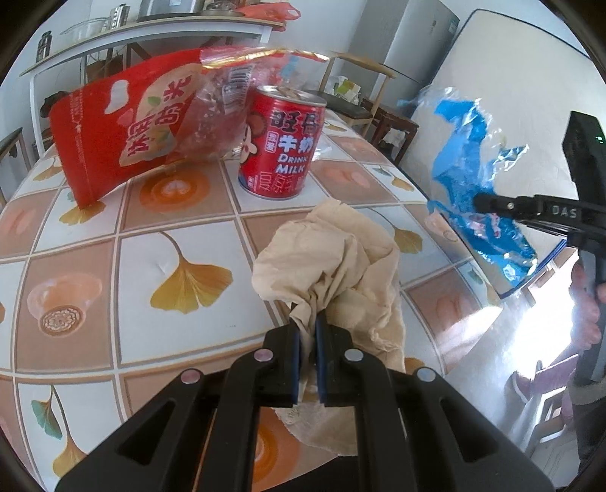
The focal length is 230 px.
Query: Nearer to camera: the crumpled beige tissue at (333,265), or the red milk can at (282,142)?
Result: crumpled beige tissue
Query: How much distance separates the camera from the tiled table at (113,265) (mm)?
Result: 116
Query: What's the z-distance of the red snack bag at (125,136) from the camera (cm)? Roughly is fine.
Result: 11
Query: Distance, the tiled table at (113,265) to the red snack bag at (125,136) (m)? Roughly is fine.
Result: 0.09
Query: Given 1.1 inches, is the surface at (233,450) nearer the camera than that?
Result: No.
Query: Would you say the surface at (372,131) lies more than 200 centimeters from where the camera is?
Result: No.
